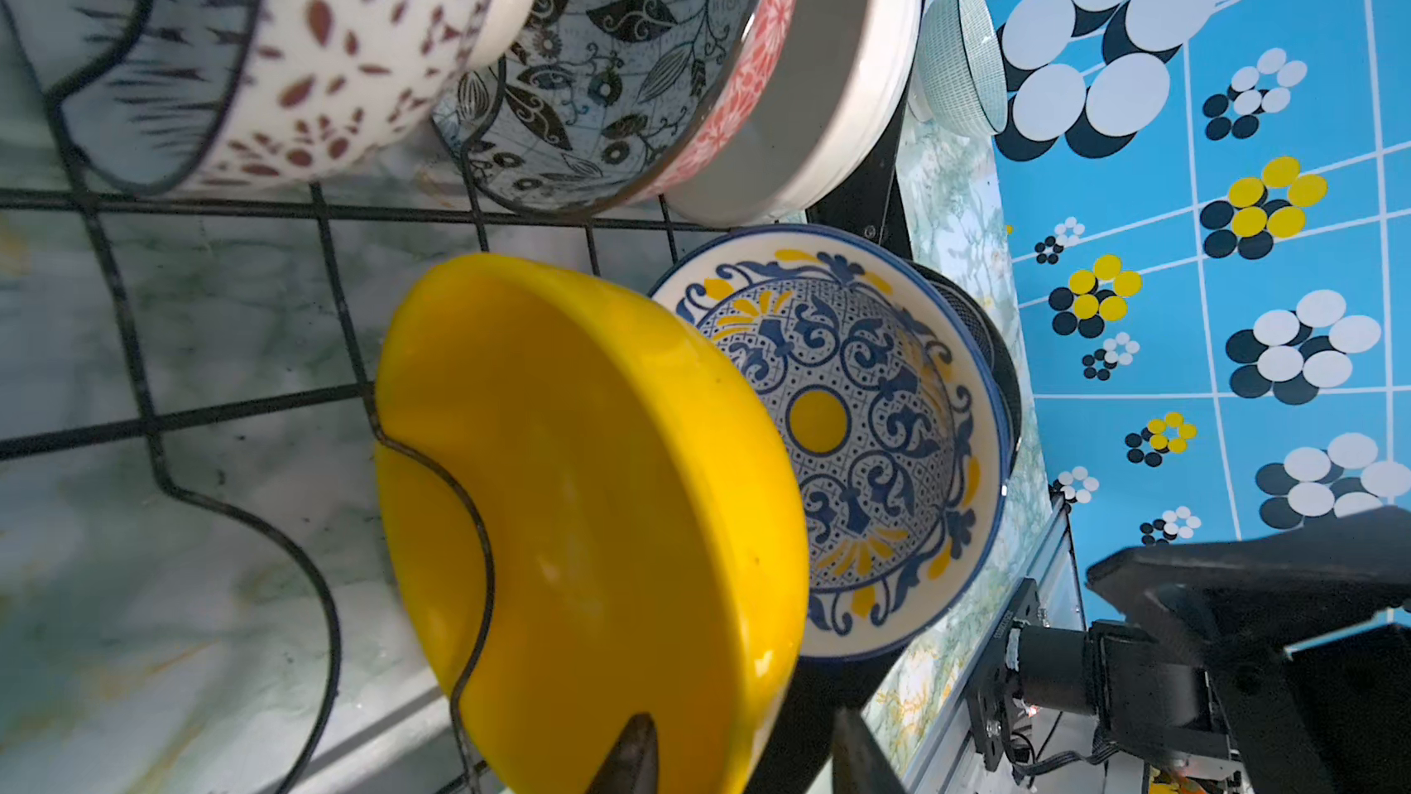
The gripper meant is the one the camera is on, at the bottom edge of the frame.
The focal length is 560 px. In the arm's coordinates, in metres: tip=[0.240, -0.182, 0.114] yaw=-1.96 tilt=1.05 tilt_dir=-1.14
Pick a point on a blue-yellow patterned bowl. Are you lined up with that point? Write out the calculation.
Blue-yellow patterned bowl: at (861, 362)
Where the gripper would land if lowered straight down: (513, 683)
Offset right in the image ≈ 0.088 m
Offset up in the image ≈ 0.091 m
Image right, in the arm's axes = (cos(yaw), sin(yaw)) = (cos(-1.96), sin(-1.96)) = (-0.379, -0.925)
Image up, in the arm's axes = (-sin(yaw), cos(yaw)) = (0.925, -0.379)
Move = offset right × image right + offset up × image up = 0.088 × (-0.379, -0.925) + 0.091 × (0.925, -0.379) = (0.051, -0.116) m
Goal = tip + move = (0.240, -0.182) + (0.051, -0.116) = (0.291, -0.298) m
Length of the move = √(0.051² + (-0.116)²) = 0.127 m
Lined up (within 0.02 m)? 0.127 ≥ 0.02, so no
